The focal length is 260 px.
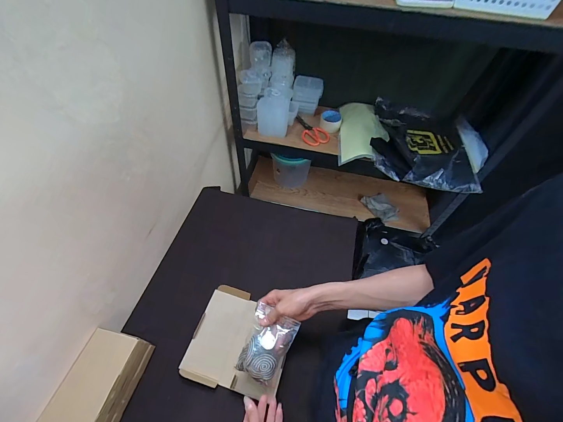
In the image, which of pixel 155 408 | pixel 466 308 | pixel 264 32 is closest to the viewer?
pixel 466 308

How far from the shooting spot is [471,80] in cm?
109.7

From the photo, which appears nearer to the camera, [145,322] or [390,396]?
[390,396]

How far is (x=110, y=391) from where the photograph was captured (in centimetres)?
51.6

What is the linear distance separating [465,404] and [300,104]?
101.9cm

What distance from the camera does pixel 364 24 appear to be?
0.66 metres

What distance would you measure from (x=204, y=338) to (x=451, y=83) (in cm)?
131.0

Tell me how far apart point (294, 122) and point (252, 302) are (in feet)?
2.38

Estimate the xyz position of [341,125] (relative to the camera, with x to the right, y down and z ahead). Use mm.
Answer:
(236, -337, 1034)

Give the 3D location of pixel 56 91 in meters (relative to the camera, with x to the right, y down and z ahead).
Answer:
(-0.331, -0.176, 0.387)

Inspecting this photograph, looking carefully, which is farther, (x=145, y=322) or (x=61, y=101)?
(x=145, y=322)

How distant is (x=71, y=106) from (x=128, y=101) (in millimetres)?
121

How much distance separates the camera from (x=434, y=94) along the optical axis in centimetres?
114.2

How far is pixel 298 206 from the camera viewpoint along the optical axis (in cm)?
129.8

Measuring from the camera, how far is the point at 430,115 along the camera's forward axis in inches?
41.70

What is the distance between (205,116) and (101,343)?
0.75 m

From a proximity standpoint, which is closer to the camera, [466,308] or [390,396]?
[466,308]

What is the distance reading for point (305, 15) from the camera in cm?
66.0

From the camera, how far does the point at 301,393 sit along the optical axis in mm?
590

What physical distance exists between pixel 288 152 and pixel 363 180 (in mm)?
544

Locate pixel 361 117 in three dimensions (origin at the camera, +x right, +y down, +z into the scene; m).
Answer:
(0.324, -0.376, 1.061)

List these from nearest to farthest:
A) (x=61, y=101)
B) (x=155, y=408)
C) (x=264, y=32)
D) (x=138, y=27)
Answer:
(x=61, y=101) < (x=155, y=408) < (x=138, y=27) < (x=264, y=32)

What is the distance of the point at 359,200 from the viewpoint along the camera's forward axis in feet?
4.33
